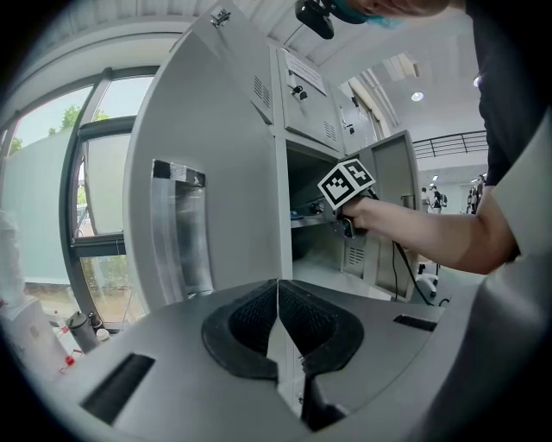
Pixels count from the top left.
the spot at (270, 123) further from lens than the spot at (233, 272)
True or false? true
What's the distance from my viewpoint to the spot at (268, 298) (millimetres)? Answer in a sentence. It's about 92 millimeters away.
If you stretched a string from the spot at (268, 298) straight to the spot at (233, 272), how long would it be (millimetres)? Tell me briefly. Around 51 millimeters, point to point.
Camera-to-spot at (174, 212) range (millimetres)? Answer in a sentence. The depth is 69 millimeters.
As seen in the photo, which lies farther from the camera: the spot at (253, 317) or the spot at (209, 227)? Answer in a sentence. The farther one is the spot at (209, 227).
